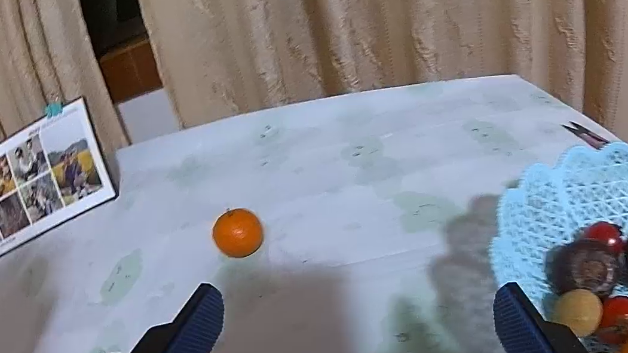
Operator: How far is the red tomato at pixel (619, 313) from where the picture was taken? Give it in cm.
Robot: ~14.1 centimetres.
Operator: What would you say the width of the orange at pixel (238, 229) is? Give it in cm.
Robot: ~3.8 centimetres.
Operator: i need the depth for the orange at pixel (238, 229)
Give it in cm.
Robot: ~26.2 centimetres.
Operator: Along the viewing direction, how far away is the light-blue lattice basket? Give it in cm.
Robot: ~21.6 centimetres.
